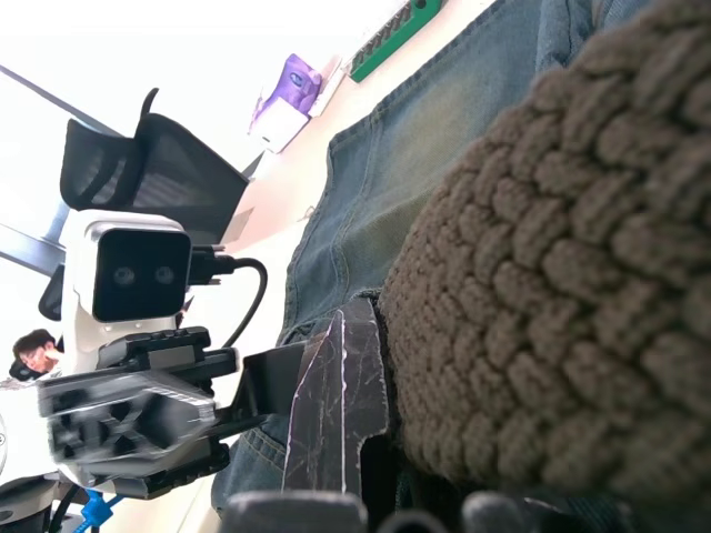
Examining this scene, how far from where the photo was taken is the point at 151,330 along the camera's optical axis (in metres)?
0.188

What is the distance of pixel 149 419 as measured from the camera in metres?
0.146

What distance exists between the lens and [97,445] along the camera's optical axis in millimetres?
144

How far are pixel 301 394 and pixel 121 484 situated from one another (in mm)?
122

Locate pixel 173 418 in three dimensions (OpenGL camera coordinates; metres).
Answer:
(-0.061, -0.052, -0.146)

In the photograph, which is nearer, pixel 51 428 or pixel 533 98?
pixel 533 98

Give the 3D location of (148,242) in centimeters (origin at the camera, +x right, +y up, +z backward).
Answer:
(-8.7, 0.9, -18.2)

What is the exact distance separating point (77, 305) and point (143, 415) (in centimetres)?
6.3

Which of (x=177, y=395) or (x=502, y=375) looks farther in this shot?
(x=177, y=395)

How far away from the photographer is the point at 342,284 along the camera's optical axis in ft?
1.087

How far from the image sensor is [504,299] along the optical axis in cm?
6.2

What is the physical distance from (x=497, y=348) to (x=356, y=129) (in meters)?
0.439

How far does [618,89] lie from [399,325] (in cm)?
4.4

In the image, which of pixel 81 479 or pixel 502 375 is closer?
pixel 502 375

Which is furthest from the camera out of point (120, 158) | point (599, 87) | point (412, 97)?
point (120, 158)

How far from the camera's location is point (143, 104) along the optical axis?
38.26 inches

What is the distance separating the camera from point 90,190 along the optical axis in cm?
108.4

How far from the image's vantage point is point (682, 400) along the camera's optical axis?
0.043 meters

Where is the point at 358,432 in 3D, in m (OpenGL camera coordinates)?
(0.000, -0.024, -0.062)

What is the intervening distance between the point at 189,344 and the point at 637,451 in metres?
0.162

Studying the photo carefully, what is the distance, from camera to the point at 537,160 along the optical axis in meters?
0.061

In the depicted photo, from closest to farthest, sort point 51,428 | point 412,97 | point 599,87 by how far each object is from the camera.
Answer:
point 599,87 < point 51,428 < point 412,97
